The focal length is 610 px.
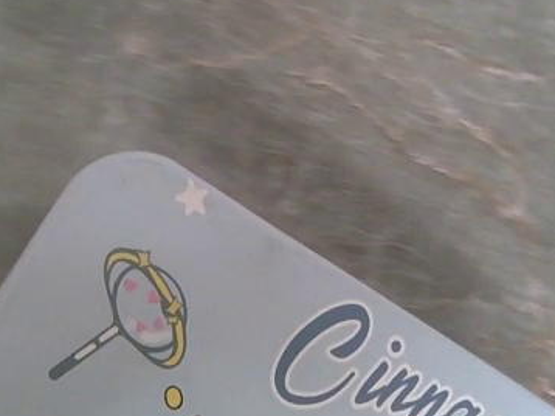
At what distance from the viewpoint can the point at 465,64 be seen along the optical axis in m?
0.230

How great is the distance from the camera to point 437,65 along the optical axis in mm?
225

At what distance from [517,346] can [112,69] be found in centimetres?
17.5

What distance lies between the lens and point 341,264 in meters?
0.205

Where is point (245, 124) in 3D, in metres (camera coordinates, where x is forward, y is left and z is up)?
(0.194, 0.010, 0.026)

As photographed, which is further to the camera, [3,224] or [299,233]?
[299,233]

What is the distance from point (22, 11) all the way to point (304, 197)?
10.2cm

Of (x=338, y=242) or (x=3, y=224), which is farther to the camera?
(x=338, y=242)

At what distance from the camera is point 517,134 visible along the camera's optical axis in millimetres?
238

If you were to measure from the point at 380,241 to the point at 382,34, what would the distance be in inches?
2.84

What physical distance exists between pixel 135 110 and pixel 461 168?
0.393 ft

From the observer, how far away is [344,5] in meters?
0.211

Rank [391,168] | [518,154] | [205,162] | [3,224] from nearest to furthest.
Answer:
[3,224] → [205,162] → [391,168] → [518,154]

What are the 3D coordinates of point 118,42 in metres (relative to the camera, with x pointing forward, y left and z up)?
(0.179, 0.048, 0.049)

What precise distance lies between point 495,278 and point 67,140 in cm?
15.9

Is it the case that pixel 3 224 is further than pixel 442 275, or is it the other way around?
pixel 442 275

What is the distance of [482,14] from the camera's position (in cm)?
23.5

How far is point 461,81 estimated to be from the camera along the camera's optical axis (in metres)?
0.229

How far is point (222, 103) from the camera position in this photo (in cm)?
19.1

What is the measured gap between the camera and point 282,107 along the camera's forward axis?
0.199 meters

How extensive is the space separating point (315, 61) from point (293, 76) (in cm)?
1.0

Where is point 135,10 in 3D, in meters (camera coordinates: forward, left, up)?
(0.181, 0.043, 0.060)

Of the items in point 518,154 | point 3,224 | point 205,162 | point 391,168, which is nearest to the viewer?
point 3,224
